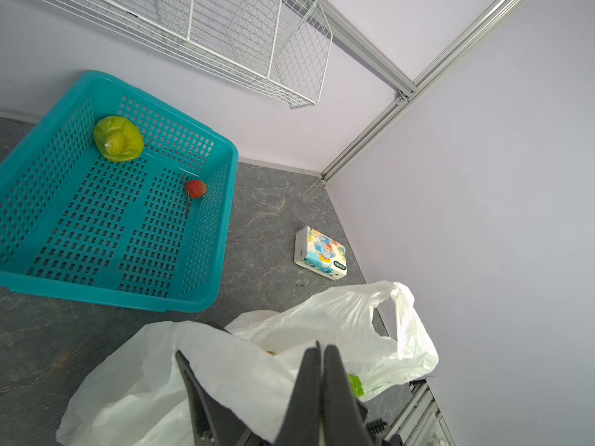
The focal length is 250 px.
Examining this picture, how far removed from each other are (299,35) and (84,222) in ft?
1.58

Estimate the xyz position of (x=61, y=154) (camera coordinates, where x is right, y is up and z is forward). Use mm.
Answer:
(-344, 94, 395)

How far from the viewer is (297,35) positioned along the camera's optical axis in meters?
0.48

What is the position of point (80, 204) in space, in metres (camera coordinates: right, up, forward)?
(-0.344, 0.028, 0.430)

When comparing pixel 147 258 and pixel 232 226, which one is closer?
pixel 147 258

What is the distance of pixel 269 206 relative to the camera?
27.32 inches

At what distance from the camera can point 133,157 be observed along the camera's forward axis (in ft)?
1.62

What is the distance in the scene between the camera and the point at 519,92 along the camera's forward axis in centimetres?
56.8

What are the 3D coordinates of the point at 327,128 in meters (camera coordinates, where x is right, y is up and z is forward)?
(0.096, 0.276, 0.771)

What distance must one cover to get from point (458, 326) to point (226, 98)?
0.81 metres

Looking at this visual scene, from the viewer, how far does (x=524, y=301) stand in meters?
0.57

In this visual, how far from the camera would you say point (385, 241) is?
81.4 centimetres

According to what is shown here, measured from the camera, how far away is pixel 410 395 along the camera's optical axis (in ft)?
2.22

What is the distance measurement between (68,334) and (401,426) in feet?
2.29

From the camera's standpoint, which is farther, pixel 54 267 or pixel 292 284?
pixel 292 284

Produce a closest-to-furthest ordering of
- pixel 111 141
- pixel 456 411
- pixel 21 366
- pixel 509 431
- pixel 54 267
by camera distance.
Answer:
pixel 21 366 → pixel 54 267 → pixel 111 141 → pixel 509 431 → pixel 456 411

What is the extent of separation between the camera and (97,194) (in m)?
0.45

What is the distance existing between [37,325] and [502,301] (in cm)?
88.4

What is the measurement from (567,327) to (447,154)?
0.47m

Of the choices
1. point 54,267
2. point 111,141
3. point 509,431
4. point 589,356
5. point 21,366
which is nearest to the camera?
point 21,366

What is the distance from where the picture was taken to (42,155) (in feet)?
1.16

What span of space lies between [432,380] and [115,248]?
2.799 feet
